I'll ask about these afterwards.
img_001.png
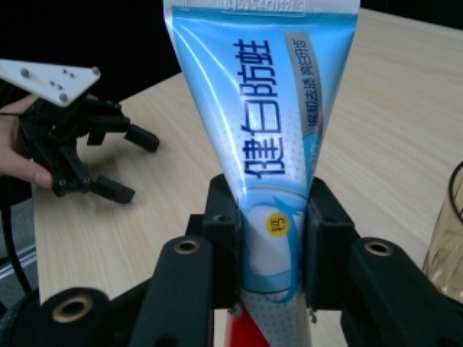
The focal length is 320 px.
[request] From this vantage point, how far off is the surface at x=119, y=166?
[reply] 388 mm.
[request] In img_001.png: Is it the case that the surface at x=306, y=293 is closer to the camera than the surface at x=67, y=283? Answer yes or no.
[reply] Yes.
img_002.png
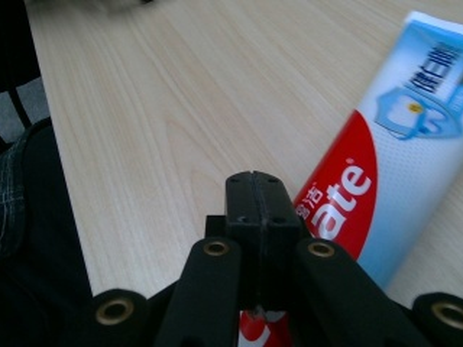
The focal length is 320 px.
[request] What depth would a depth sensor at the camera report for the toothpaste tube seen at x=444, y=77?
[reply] 138 mm.
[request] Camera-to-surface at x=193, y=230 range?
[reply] 147 mm.
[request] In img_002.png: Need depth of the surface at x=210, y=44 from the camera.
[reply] 209 mm.
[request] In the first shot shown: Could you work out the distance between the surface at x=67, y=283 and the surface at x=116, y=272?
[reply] 48 mm.
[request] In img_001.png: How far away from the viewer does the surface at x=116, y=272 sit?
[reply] 282 mm.
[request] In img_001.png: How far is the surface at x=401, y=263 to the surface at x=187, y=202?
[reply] 268 mm.
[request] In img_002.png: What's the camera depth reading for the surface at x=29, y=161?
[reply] 264 mm.
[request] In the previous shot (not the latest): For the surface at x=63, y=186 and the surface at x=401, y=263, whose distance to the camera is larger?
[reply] The surface at x=63, y=186.
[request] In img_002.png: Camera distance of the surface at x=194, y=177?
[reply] 162 mm.
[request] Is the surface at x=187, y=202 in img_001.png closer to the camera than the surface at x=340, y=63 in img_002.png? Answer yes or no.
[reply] No.
